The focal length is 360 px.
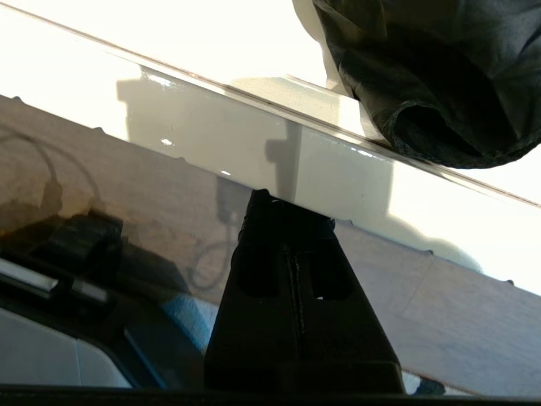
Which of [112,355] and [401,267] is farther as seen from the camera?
[401,267]

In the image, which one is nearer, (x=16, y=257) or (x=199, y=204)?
(x=16, y=257)

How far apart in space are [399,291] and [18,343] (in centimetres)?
48.2

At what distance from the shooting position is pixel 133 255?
0.553m

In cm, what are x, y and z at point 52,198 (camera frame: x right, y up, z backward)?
(-33.5, 0.7, -53.3)

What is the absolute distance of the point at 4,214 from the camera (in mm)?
544

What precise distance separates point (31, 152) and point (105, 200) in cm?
13.0

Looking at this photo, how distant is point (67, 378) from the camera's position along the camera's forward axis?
31.0 centimetres

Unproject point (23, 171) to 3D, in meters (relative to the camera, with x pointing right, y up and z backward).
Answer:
(-0.375, 0.047, -0.524)

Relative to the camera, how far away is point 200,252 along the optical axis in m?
0.547

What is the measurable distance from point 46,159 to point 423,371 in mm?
667

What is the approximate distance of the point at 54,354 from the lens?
30.4cm

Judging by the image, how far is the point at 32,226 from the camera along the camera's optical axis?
545 millimetres

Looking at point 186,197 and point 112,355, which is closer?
point 112,355

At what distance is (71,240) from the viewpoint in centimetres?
43.1

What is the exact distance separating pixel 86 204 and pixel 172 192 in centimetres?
13.8

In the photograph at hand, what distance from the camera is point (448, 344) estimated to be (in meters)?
0.568

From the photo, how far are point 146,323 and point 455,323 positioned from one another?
0.453 metres

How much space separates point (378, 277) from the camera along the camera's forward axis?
0.545 m

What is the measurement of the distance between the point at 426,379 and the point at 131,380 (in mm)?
474

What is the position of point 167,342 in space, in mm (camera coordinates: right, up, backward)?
(-118, -159, -403)
